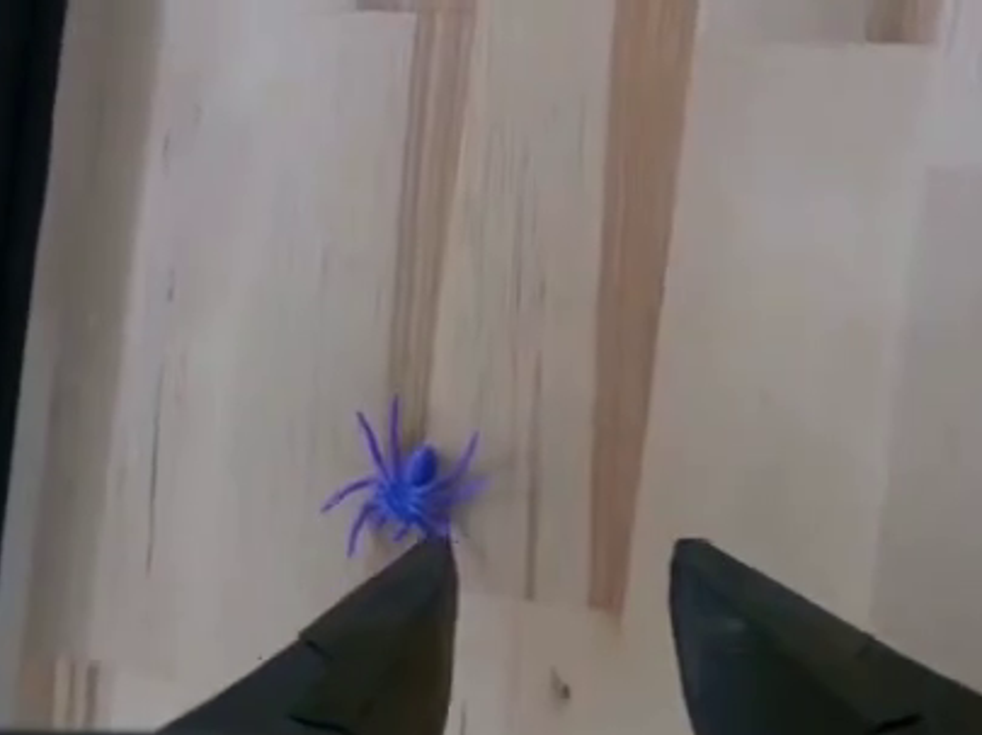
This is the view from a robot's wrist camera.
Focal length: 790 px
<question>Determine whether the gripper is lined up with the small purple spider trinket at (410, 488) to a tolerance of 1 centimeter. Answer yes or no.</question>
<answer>no</answer>
